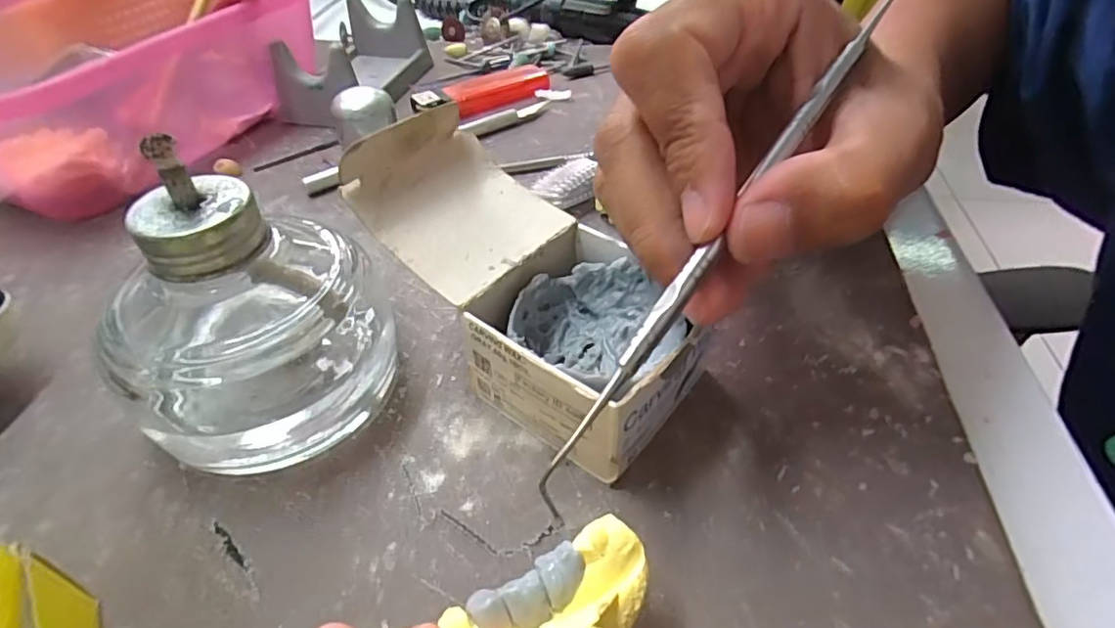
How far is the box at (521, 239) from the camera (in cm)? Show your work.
Edge pixels: (345, 148), (671, 414)
Physical size ≈ 12.4 cm
Apparent size = √((671 − 345)² + (414 − 148)²) = 421 px
Focal length ≈ 590 px
Distance = focal length × physical size / apparent size = 590 × 12.4 / 421 = 17.4 cm
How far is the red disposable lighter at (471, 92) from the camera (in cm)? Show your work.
Edge pixels: (413, 111), (549, 74)
Physical size ≈ 7.9 cm
Apparent size = √((549 − 413)² + (111 − 74)²) = 141 px
Distance = focal length × physical size / apparent size = 590 × 7.9 / 141 = 33.1 cm
